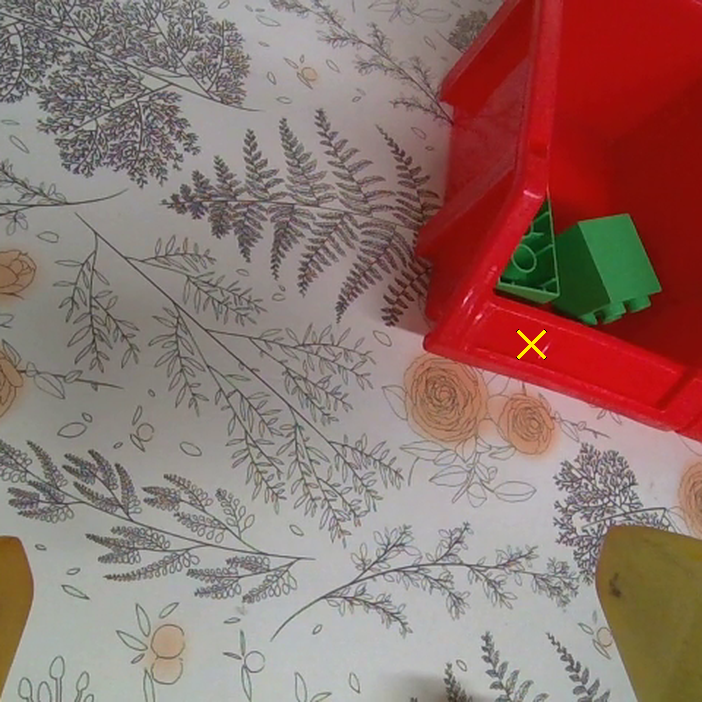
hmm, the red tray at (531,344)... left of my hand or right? right
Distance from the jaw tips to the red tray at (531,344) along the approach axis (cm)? 12.4
